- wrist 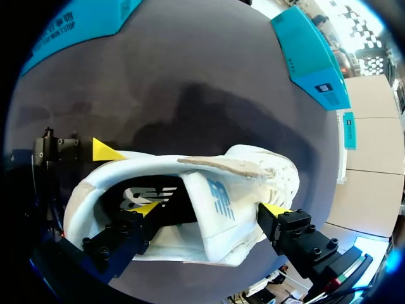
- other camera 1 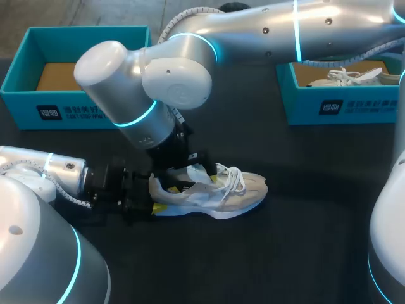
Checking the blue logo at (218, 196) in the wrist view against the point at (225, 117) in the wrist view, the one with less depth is the blue logo at (218, 196) in the wrist view.
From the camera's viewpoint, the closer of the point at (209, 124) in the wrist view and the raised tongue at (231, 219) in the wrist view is the raised tongue at (231, 219) in the wrist view.
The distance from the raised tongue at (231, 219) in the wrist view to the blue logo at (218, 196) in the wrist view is 16 millimeters.
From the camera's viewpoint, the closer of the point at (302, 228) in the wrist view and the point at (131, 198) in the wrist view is the point at (302, 228) in the wrist view.
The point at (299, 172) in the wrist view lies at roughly 294 millimeters from the camera.
